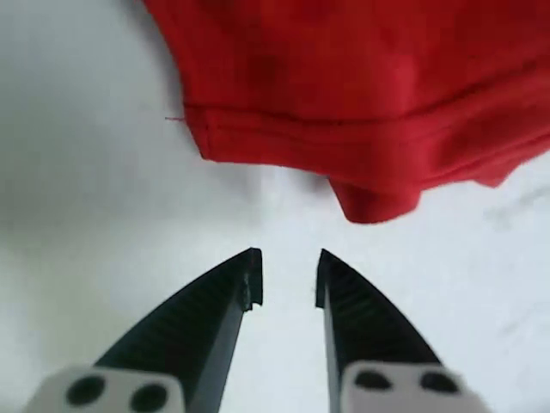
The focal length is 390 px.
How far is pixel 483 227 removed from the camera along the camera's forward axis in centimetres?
14.9

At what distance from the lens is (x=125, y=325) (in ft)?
0.512

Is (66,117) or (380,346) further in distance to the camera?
(66,117)

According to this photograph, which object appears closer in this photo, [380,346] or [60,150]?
[380,346]

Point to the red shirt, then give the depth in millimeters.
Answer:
(362, 95), 118 millimeters

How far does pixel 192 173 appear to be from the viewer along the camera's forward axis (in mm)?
137

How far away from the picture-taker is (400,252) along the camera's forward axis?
0.152 meters

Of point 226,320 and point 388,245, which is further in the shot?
point 388,245

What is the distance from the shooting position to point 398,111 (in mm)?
118

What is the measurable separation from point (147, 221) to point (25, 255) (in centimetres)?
4.7

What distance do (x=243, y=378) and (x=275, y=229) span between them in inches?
2.77

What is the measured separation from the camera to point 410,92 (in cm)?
11.9

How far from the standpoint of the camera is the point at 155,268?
14.9 cm

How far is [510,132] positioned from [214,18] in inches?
3.79

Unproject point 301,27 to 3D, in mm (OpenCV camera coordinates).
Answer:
(5, -51, 111)

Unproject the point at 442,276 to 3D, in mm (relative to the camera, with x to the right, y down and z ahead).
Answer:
(64, 28, 156)

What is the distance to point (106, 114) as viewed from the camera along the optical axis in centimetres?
12.9

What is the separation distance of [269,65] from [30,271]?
116 mm
